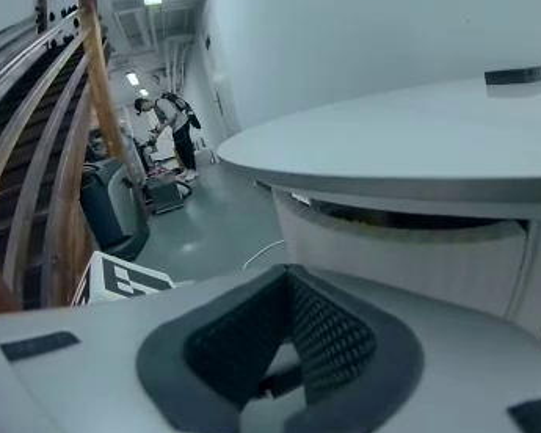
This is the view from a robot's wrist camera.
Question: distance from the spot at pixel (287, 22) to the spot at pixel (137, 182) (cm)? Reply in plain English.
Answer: Straight-line distance, the spot at pixel (287, 22) to the spot at pixel (137, 182): 219.7cm.

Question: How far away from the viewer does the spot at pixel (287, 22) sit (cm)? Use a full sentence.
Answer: The estimated depth of the spot at pixel (287, 22) from the camera is 99.5cm.

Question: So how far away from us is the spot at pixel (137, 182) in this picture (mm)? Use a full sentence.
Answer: Seen from the camera, the spot at pixel (137, 182) lies at a depth of 2401mm.

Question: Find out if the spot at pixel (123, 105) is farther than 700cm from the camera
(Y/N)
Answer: N.

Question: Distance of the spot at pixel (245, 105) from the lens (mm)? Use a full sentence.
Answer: The camera sees the spot at pixel (245, 105) at a depth of 2080mm.

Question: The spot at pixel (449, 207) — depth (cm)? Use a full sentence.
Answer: The estimated depth of the spot at pixel (449, 207) from the camera is 6.7cm.

